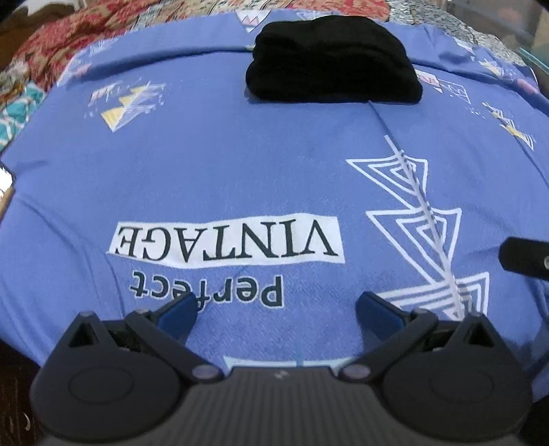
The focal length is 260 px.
The spot at (350,353) — depth (inches)?
Somewhere near 4.9 inches.
How far does the spot at (147,321) lie from the point of view of this shot (inches)?
Maybe 3.2 inches.
how about the spot at (430,190), is it farther than 4 inches from the camera
(yes/no)
yes
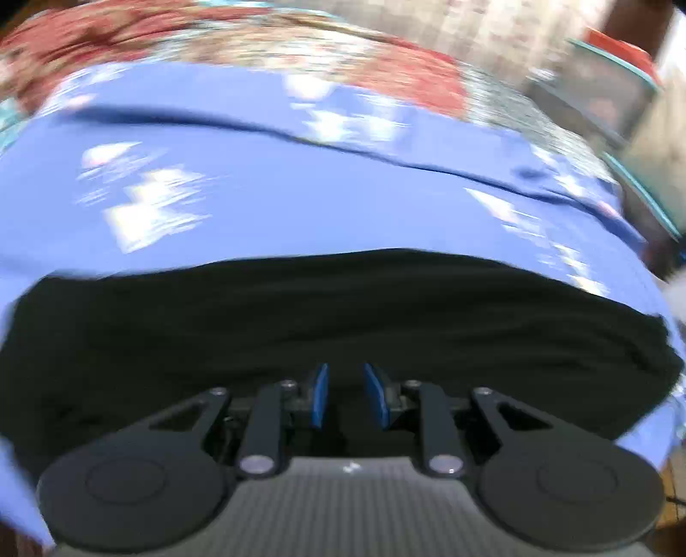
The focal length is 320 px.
The spot at (427,173) — depth (inches)?
Somewhere near 19.0 inches.
How far does the spot at (304,203) lie from the point of view of this shot (inches)?
Maybe 13.9 inches.
how about the spot at (614,351), is it farther than 7 inches from the camera
(yes/no)
yes
